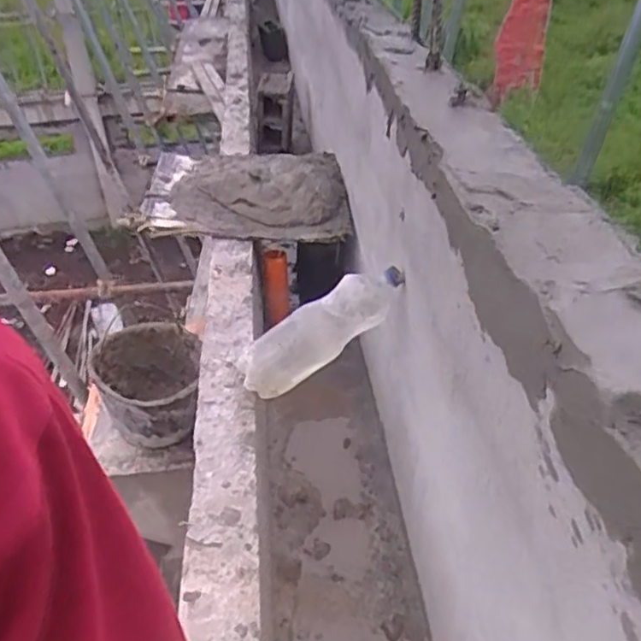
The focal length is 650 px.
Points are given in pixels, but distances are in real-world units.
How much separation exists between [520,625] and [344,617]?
0.503 m

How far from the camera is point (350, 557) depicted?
1.089 metres

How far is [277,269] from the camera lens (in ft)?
4.940

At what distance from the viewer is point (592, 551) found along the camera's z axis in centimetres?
40.3

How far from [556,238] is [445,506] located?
40.1cm

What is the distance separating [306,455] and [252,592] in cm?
54.0

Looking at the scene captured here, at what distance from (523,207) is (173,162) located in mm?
1232

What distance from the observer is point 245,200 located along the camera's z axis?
57.58 inches

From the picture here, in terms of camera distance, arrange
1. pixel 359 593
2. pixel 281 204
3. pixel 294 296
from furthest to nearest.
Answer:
pixel 294 296 → pixel 281 204 → pixel 359 593

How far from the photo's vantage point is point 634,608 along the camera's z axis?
0.361 m

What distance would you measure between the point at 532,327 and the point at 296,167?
1172 millimetres

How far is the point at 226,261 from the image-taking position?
53.25 inches

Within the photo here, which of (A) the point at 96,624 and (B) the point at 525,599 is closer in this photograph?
(A) the point at 96,624

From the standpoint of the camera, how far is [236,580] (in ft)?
2.498

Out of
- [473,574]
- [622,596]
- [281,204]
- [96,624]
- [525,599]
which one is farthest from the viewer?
[281,204]

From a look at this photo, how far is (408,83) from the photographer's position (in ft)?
3.103

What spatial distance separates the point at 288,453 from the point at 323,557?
244 mm

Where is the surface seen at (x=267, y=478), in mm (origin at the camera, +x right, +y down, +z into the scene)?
(-100, 296, 1210)

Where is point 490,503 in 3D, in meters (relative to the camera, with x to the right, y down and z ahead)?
(0.167, 0.181, 0.634)

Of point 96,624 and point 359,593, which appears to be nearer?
point 96,624

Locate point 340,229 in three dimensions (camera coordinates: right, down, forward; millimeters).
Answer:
(45, -204, 1453)

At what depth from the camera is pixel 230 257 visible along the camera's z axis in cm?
135.6
